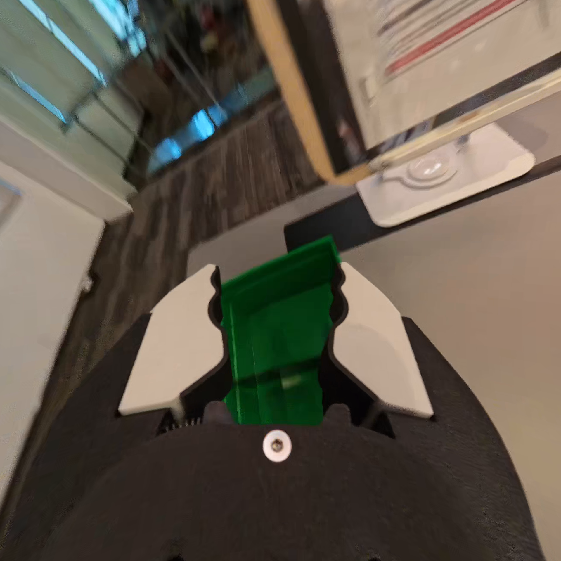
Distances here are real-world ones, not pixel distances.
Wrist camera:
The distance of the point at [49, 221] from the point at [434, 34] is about 3.29 metres.
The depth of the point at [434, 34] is 0.22 metres.
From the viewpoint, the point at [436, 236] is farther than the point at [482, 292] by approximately 0.05 metres.
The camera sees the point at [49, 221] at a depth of 2.37 metres.
